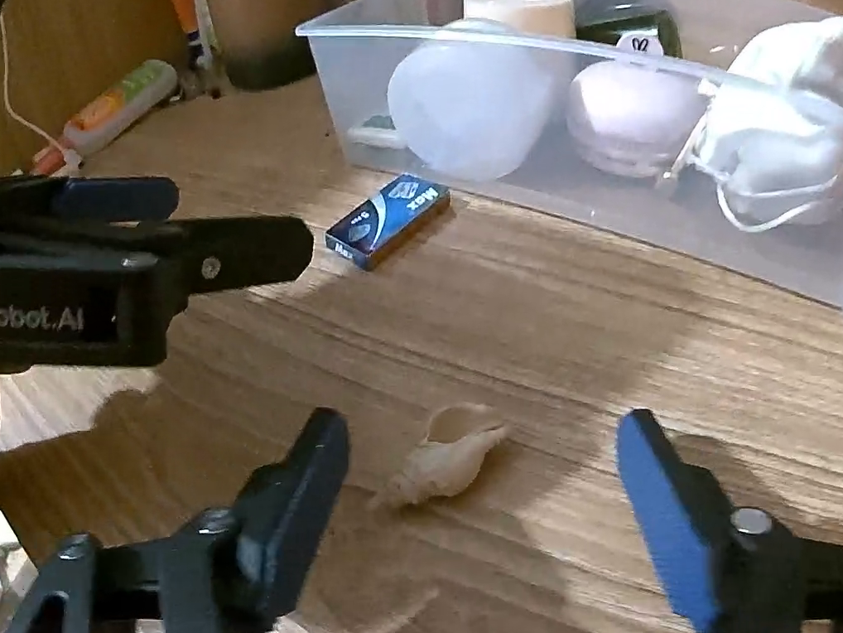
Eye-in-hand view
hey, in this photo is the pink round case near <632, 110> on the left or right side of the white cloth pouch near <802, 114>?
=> left
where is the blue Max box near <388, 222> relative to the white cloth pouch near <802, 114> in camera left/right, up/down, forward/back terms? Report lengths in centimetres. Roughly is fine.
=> left: 13 cm / down: 2 cm / forward: 8 cm
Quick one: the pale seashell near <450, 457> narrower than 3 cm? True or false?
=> true
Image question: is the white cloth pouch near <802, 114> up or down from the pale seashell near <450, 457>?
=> up
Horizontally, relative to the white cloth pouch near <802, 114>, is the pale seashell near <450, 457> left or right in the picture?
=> left
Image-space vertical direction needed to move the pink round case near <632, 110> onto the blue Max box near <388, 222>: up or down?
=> down
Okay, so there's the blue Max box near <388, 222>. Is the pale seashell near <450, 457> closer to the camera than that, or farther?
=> closer
